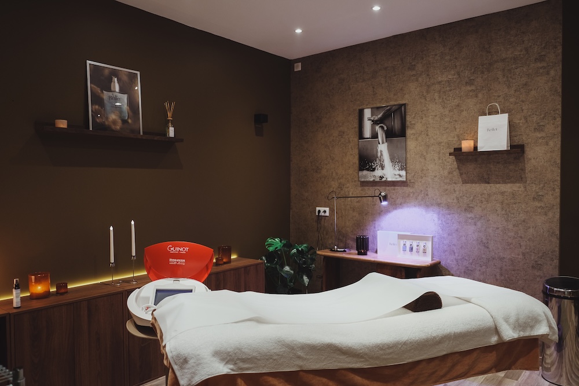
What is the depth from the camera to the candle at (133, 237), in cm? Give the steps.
Opposite edges: (133, 220), (133, 259)
Real size across the line of sight ≈ 28.0 cm
Size in the image = 259 - 220 = 39 px
Focal length ≈ 430 px
Depth = focal length × real size / size in the image = 430 × 28.0 / 39 = 308.7 cm
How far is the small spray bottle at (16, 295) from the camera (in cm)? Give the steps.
Opposite edges: (16, 278), (16, 308)
Real size across the line of sight ≈ 16.7 cm
Size in the image = 308 - 278 = 30 px
Depth = focal length × real size / size in the image = 430 × 16.7 / 30 = 239.4 cm
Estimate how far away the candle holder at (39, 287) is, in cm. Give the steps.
Opposite edges: (39, 272), (39, 299)
Real size across the line of sight ≈ 16.3 cm
Size in the image = 299 - 272 = 27 px
Depth = focal length × real size / size in the image = 430 × 16.3 / 27 = 259.6 cm
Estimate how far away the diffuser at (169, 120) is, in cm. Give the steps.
Opposite edges: (169, 101), (169, 137)
Real size across the line of sight ≈ 28.4 cm
Size in the image = 137 - 101 = 36 px
Depth = focal length × real size / size in the image = 430 × 28.4 / 36 = 339.2 cm
